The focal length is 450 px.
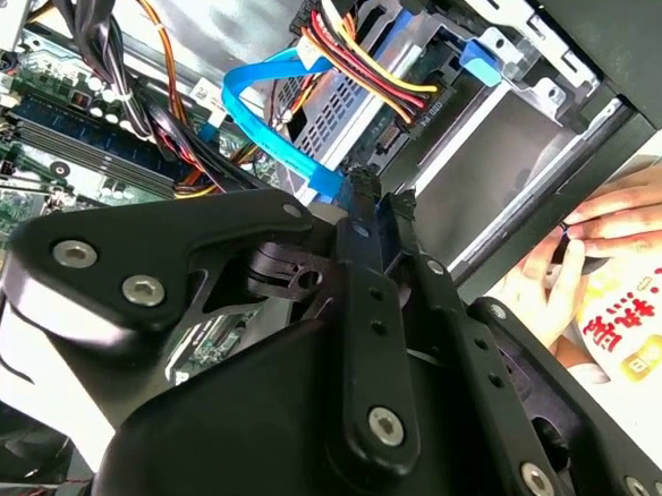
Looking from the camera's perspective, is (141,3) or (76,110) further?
(76,110)

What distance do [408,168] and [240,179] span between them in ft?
0.36

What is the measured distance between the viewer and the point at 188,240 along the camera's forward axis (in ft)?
0.28

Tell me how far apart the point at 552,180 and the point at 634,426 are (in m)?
0.56

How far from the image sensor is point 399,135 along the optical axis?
0.19 m

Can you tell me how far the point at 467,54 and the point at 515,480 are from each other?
0.485 feet

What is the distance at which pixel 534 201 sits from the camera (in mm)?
204

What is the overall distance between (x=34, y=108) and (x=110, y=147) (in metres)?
0.04

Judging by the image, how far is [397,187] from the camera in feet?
0.67

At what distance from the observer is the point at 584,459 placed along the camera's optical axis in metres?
0.09

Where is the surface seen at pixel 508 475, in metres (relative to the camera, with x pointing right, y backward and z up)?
(0.025, -0.064, -0.033)

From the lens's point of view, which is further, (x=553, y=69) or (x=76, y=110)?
(x=76, y=110)

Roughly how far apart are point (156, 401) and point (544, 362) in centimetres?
8.5

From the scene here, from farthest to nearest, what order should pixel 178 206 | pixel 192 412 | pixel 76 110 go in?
pixel 76 110 > pixel 178 206 > pixel 192 412

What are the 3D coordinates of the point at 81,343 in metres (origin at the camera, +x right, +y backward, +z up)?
(-0.038, -0.068, -0.014)

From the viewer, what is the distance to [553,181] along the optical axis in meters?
0.20

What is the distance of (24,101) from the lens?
261 millimetres

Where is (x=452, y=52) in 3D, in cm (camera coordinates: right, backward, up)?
(4.7, -16.9, 7.5)

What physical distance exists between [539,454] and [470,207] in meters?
0.20

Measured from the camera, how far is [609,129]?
0.18 metres

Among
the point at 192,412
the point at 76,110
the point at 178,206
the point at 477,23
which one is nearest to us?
the point at 192,412

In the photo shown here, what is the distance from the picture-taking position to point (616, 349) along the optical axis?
0.60 m

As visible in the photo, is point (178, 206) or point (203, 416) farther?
point (178, 206)
